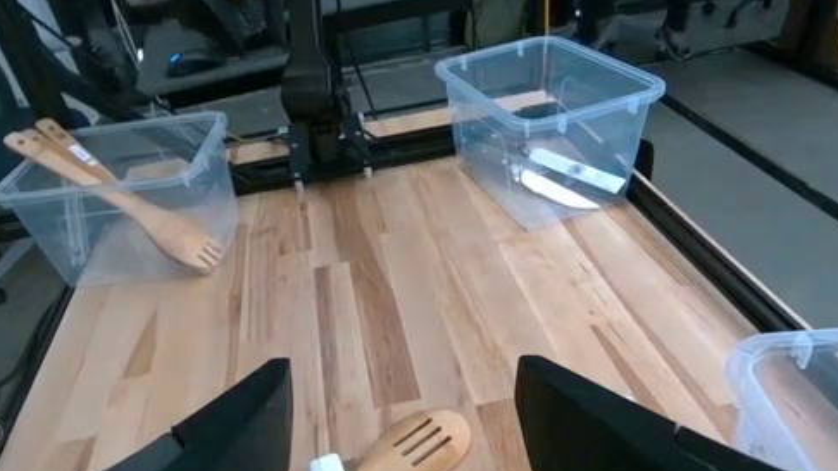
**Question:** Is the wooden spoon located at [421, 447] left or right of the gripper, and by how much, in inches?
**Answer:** Should be 1.5 in right.

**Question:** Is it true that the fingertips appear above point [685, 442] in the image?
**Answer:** Yes.

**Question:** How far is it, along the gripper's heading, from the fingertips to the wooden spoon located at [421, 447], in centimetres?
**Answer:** Still 28.6 cm.

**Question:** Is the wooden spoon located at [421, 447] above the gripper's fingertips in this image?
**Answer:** No.

